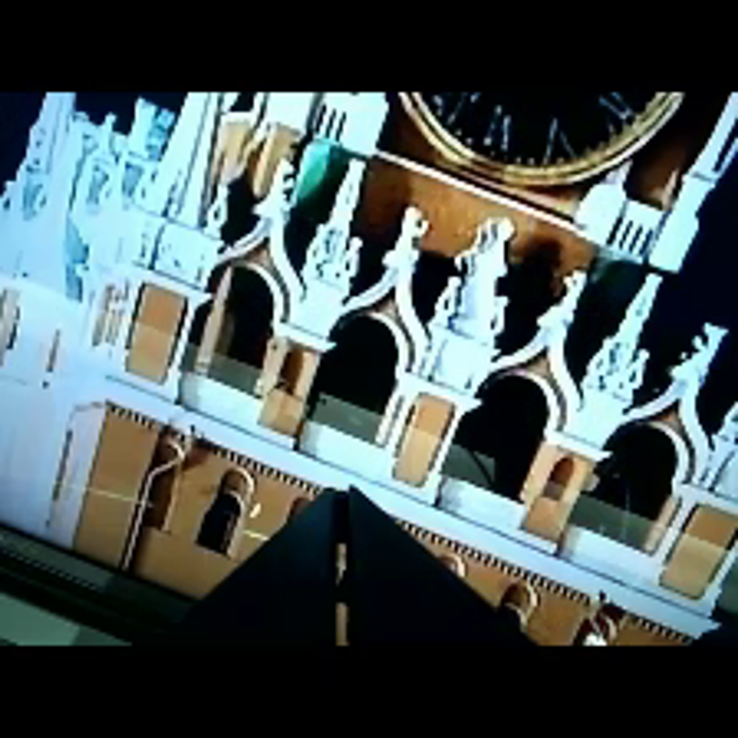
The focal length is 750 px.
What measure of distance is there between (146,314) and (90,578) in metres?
0.14

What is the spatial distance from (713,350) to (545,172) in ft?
0.31

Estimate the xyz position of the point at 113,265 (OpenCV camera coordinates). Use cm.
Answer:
(-8.8, -6.2, 32.1)

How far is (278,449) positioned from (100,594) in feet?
0.39

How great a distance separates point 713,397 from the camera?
0.969ft

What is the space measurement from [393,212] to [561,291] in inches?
2.84

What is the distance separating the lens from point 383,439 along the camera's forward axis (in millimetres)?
325

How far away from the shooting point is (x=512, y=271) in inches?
11.56

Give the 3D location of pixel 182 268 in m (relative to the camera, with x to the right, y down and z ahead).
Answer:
(-0.058, -0.059, 0.316)

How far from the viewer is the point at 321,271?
30.7 cm

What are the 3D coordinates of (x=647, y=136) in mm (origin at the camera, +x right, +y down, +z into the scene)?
(117, -98, 271)

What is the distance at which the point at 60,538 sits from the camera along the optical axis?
0.37 meters

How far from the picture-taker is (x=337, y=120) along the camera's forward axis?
0.943 ft

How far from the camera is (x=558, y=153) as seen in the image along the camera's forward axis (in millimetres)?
278

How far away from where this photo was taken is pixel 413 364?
12.29 inches

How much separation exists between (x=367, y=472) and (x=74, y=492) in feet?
0.46

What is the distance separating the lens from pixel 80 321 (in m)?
0.33
